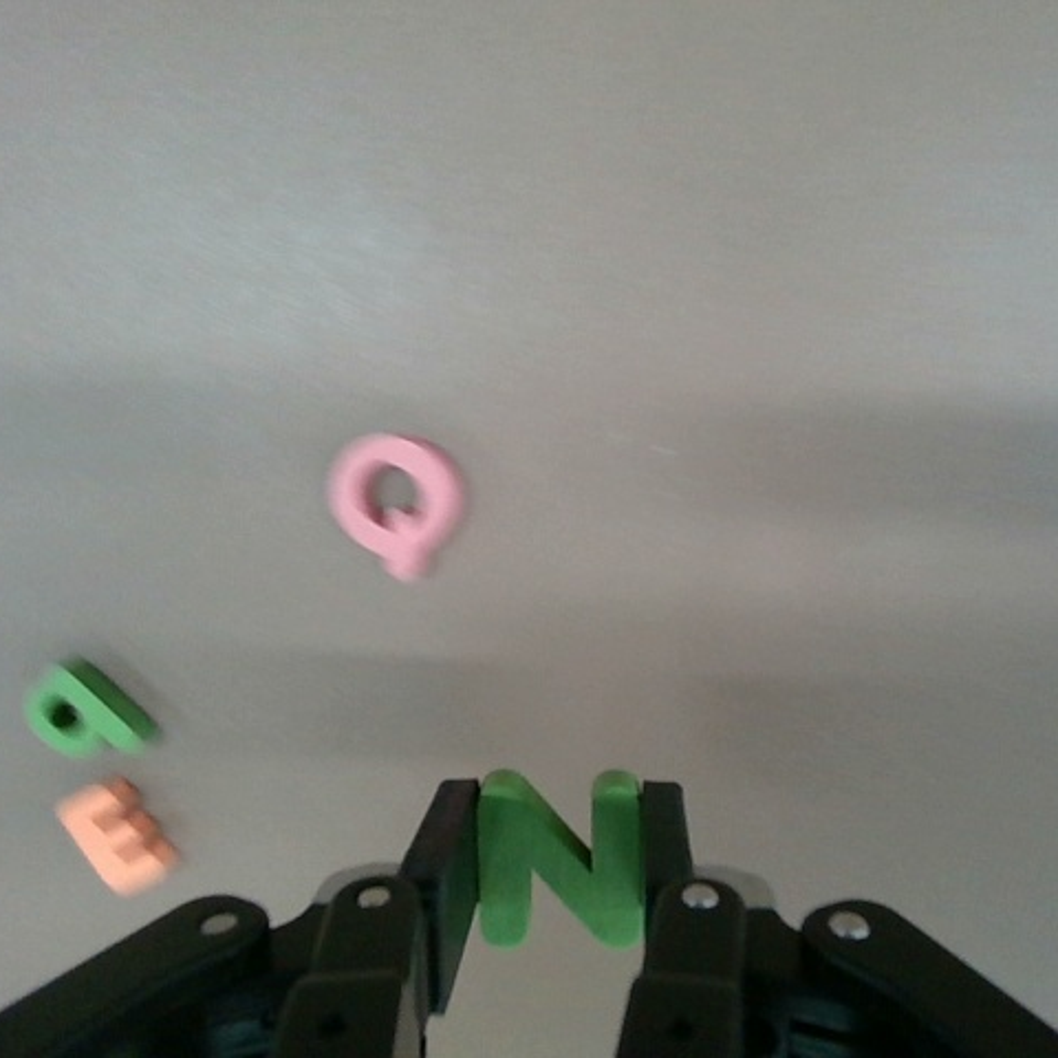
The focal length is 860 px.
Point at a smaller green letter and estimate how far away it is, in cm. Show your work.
Pixel: (84, 706)
Edges: (42, 679), (123, 750)
Size in pixels = sqrt((123 - 42)^2 + (750 - 679)^2) = 108 px
Real size ≈ 3.1 cm
Depth = focal length * real size / size in pixels = 860 * 3.1 / 108 = 24.7 cm
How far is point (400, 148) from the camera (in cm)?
22.0
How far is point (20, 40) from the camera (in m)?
0.219
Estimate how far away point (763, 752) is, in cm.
25.0
